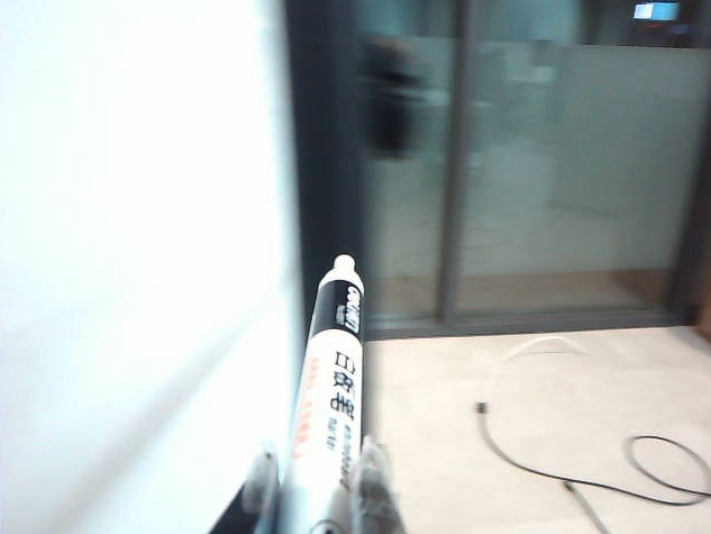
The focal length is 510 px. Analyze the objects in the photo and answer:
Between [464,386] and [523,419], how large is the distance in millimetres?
245

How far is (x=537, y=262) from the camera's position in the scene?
2141 mm

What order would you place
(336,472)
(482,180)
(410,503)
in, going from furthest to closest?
(482,180) > (410,503) > (336,472)

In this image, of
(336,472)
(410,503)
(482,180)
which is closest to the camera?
(336,472)

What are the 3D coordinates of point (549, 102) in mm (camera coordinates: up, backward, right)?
(600, -1863, 711)

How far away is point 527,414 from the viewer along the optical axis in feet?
5.737

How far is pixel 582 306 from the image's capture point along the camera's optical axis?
7.406 ft

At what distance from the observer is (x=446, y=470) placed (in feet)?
4.942

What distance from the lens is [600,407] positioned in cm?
178.4

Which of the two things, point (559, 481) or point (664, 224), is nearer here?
point (559, 481)

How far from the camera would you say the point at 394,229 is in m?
2.010

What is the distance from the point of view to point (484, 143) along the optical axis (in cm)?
189.6

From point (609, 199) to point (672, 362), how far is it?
709mm

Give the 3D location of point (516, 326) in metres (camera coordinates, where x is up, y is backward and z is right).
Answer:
(-0.262, -2.244, 0.708)

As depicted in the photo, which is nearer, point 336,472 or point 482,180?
point 336,472

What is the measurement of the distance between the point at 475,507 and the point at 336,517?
1473 millimetres

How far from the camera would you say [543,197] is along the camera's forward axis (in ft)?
6.614

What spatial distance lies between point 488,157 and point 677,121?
741 millimetres

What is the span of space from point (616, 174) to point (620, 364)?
75.6cm

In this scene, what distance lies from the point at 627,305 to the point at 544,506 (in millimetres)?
1227

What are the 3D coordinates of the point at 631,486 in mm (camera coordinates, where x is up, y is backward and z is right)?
(-622, -1447, 785)

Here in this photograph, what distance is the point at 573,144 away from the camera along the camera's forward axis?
6.348 ft

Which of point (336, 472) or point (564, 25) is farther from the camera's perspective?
point (564, 25)
